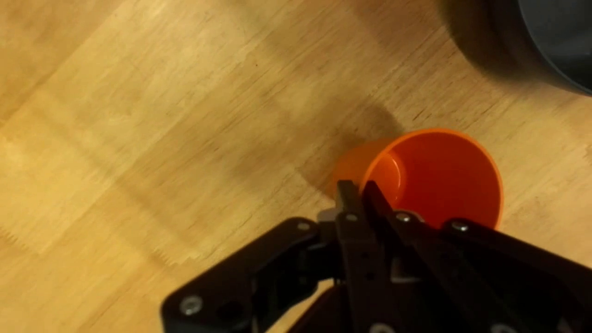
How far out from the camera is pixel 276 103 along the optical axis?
23.7 cm

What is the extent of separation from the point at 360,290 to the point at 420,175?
172 millimetres

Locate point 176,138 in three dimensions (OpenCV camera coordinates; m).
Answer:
(-0.084, -0.021, 0.237)

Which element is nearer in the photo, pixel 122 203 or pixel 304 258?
pixel 304 258

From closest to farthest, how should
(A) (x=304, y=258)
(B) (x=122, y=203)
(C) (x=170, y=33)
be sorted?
1. (A) (x=304, y=258)
2. (C) (x=170, y=33)
3. (B) (x=122, y=203)

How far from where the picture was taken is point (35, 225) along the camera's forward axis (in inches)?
9.57

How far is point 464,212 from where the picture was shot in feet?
0.665

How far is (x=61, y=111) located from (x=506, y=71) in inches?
12.25

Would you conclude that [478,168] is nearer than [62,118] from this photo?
Yes

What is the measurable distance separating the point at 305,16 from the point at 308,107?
6.0 cm

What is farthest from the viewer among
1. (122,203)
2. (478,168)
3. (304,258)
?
(122,203)

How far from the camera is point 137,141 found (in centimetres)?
23.6

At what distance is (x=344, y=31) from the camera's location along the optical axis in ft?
0.758

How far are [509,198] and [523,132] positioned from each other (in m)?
0.052

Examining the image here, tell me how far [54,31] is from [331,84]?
0.601 ft

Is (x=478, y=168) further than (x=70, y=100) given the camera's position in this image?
No

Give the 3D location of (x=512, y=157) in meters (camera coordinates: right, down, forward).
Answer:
(0.164, -0.009, 0.259)

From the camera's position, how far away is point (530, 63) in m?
0.194

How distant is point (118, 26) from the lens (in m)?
0.220

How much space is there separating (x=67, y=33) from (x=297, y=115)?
158 mm

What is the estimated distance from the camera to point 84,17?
0.218 meters

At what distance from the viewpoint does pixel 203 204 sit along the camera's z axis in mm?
248

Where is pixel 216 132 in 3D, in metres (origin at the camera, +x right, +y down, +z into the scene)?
(-0.057, -0.025, 0.238)
